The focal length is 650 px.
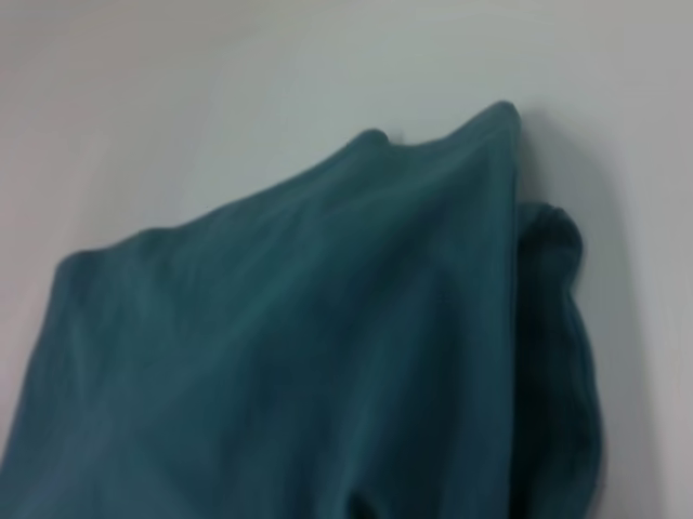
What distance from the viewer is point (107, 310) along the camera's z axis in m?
0.371

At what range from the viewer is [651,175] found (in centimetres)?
26.0

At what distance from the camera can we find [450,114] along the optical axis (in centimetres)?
32.9

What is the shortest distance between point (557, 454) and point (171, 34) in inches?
17.06

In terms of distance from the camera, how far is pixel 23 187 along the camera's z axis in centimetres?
51.5

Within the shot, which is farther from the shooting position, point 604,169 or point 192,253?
point 192,253

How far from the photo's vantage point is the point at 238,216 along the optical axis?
0.355 metres

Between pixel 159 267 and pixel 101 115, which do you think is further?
pixel 101 115

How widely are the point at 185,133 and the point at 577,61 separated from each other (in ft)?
0.829

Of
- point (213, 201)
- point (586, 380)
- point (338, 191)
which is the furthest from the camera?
point (213, 201)

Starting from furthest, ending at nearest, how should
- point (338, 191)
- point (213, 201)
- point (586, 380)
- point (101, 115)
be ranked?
point (101, 115) > point (213, 201) > point (338, 191) > point (586, 380)

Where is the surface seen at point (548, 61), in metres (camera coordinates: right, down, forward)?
(0.093, -0.096, 0.316)

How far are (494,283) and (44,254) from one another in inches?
13.22

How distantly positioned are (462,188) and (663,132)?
0.277 feet

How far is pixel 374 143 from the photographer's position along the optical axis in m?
0.328

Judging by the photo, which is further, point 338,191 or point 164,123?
point 164,123

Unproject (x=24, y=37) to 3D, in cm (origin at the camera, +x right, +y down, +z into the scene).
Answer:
(-33.4, -22.8, 67.2)

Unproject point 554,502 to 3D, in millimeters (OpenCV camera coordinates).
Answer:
(66, 79, 216)

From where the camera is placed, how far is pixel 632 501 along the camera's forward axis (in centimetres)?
20.9

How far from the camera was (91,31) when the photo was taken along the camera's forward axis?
0.591 m

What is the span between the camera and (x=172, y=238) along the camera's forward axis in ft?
1.242

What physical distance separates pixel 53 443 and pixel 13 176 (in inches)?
10.95

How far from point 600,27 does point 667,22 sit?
0.029m
